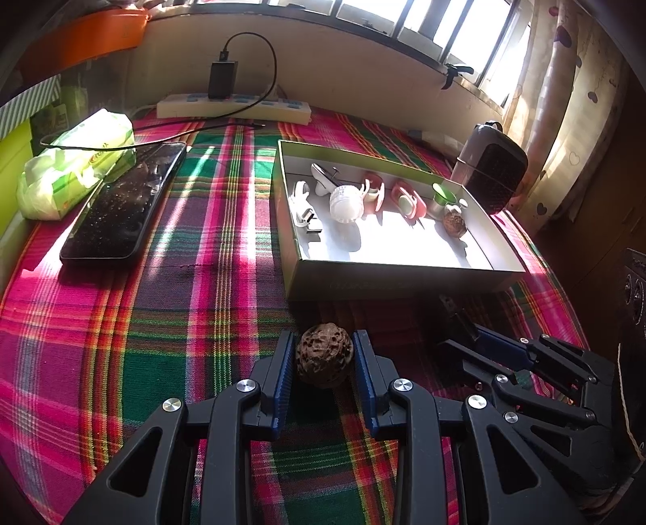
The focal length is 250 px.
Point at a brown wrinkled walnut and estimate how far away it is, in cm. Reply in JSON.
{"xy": [324, 355], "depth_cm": 10.5}
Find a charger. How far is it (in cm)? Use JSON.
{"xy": [222, 80], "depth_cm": 27.5}
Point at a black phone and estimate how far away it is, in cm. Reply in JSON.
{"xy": [120, 210], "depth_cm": 13.6}
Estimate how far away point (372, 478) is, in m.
0.09
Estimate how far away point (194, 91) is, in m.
0.34
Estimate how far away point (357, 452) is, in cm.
10.2
